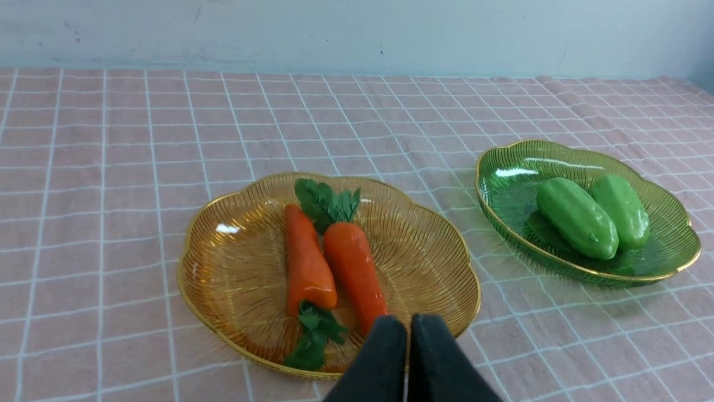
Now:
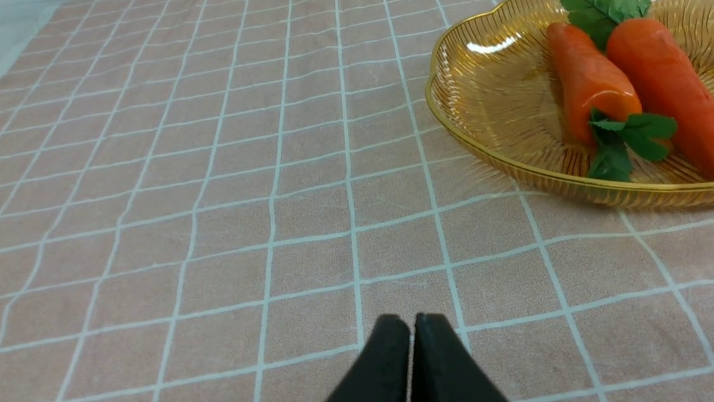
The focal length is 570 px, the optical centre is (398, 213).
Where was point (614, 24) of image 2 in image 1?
[331, 220]
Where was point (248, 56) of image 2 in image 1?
[4, 183]
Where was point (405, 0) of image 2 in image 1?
[171, 144]
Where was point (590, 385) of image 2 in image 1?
out of view
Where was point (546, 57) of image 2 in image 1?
[282, 231]
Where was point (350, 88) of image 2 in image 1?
[109, 236]
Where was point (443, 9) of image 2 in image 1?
[204, 162]
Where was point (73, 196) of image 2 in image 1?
out of view
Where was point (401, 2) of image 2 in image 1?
[167, 146]
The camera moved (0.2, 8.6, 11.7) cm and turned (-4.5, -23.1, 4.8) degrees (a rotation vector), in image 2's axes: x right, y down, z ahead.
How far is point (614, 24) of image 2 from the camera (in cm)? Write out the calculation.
Match in image 1: (331, 220)
Lens distortion: small
Corrected for the turn = (331, 220) rotated by (4.5, 23.1, -4.8) degrees = (565, 170)
Shift in y = 170 − 24 = 146 px
Pixels from centre = 170 − 213 = -43 px
Depth = (focal length × move down − pixels from centre × move ahead) ÷ shift = (570 × 8.6 − (-43) × 11.7) ÷ 146 = (4902 − (-503.1)) ÷ 146 = 5405.1 ÷ 146 = 37.0 cm
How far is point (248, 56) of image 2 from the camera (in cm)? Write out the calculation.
Match in image 1: (4, 183)
Lens distortion: small
Corrected for the turn = (4, 183) rotated by (4.5, 23.1, -4.8) degrees = (278, 165)
Shift in y = 165 − 56 = 109 px
Pixels from centre = 165 − 213 = -48 px
Depth = (focal length × move down − pixels from centre × move ahead) ÷ shift = (570 × 8.6 − (-48) × 11.7) ÷ 109 = (4902 − (-561.6)) ÷ 109 = 5463.6 ÷ 109 = 50.1 cm
